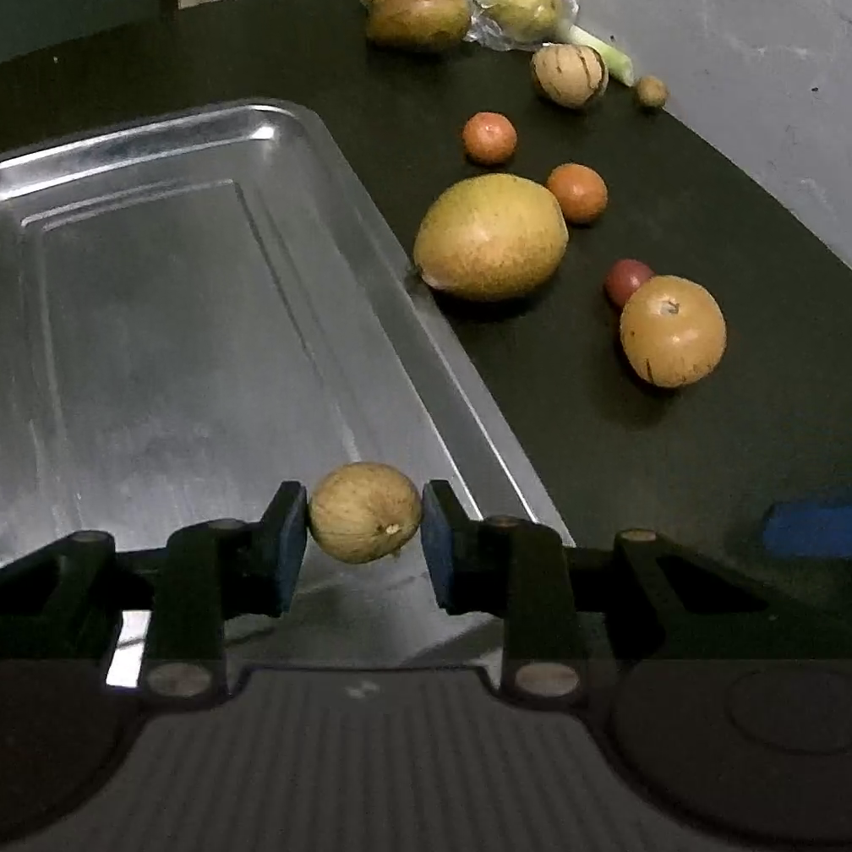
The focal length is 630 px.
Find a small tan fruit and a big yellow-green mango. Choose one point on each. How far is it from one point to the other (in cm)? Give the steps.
Small tan fruit: at (365, 523), depth ≈ 15.4 cm
Big yellow-green mango: at (490, 236), depth ≈ 23.6 cm
Offset across the image ≈ 10.0 cm
Depth offset = 23.6 − 15.4 = 8.2 cm
Straight-line distance = √(offset across the image² + depth offset²) = √(10.0² + 8.2²) = 12.9 cm
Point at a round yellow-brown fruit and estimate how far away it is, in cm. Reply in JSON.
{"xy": [671, 331], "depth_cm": 23.2}
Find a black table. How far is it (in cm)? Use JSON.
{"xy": [739, 437], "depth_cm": 24.7}
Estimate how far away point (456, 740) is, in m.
0.046
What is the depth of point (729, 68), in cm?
35.9
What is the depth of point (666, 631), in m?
0.065
